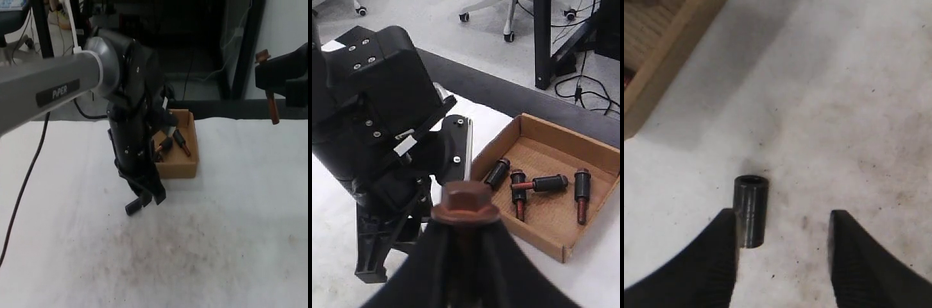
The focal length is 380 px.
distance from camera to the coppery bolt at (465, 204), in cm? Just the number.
10.9
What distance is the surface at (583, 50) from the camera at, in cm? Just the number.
180.9
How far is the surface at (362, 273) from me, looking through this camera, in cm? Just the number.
30.5
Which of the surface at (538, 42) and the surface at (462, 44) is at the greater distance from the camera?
surface at (462, 44)
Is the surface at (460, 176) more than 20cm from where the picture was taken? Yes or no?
yes
